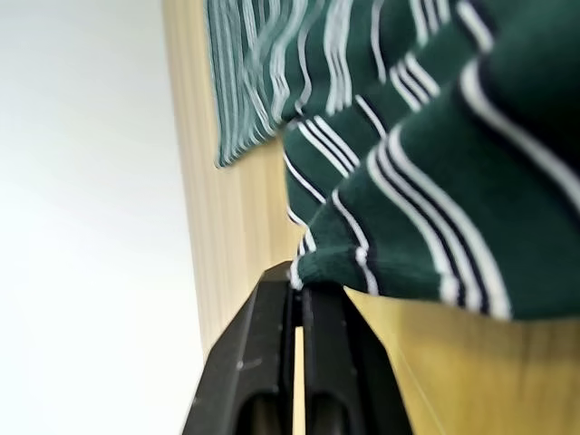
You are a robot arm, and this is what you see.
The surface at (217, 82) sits 277mm from the camera.
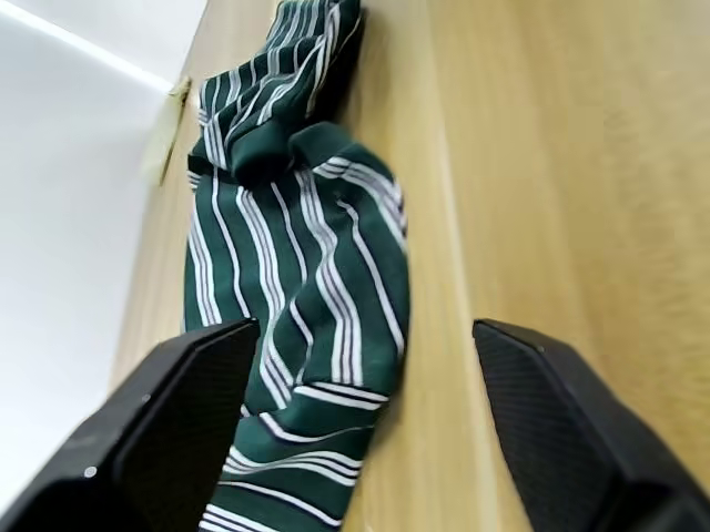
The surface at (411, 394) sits 134mm from the camera.
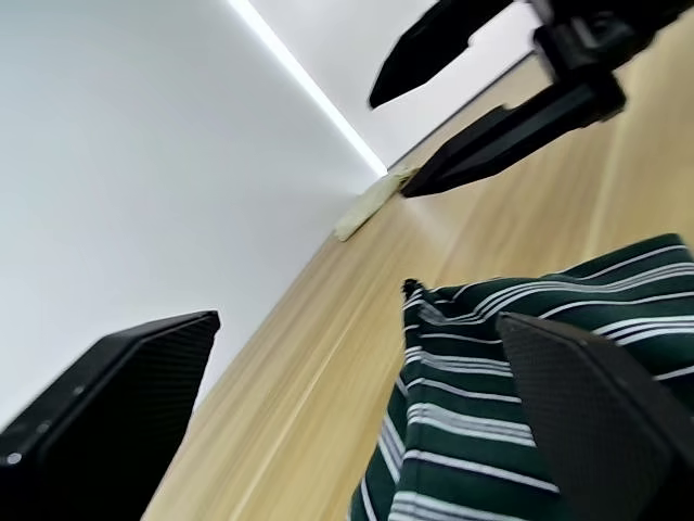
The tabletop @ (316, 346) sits 435mm from the camera.
